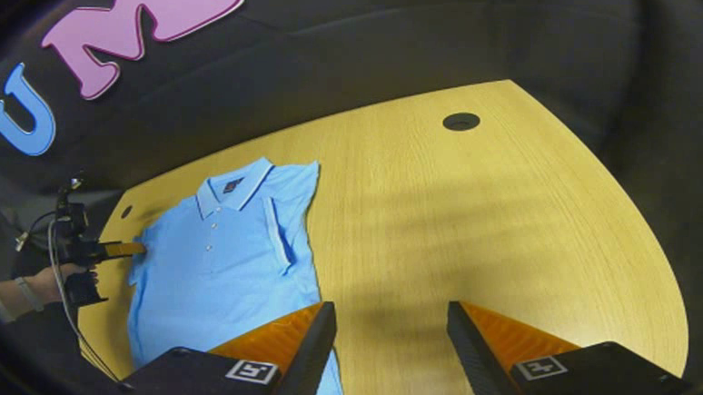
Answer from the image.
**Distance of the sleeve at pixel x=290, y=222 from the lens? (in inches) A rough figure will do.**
15 inches

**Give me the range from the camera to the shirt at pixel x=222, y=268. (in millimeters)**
380 millimeters

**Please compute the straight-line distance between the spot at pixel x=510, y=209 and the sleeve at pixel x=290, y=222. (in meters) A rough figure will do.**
0.28 meters

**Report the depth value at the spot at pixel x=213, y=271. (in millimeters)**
382 millimeters

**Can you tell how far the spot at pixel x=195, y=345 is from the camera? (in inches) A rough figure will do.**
12 inches

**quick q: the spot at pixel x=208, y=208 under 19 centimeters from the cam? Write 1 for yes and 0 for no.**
0

